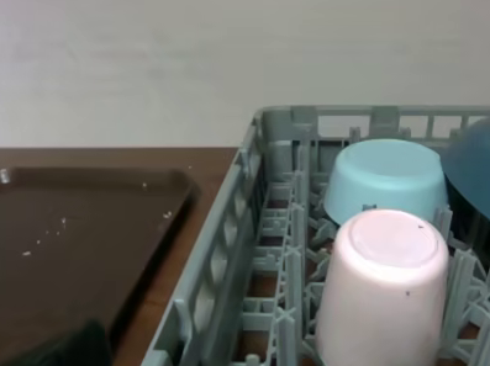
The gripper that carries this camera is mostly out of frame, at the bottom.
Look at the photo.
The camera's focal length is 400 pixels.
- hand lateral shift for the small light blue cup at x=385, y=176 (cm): 6.8 to the right
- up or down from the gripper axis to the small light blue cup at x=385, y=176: down
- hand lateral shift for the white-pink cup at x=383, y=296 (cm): 3.9 to the right
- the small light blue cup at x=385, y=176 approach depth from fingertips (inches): 9.1
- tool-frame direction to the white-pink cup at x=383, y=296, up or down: down
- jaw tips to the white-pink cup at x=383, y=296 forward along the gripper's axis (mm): 79
